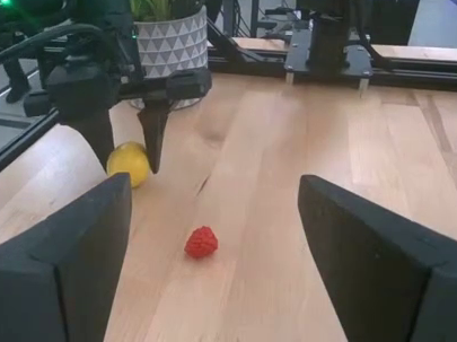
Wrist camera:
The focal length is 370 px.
### With only leftward moves allowed in the camera's view, which of the red berry or the lemon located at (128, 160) should be moved to close the gap between them?
the red berry

### If this photo were mirrored left-to-right, would the red berry then appear to the left of the lemon?
yes

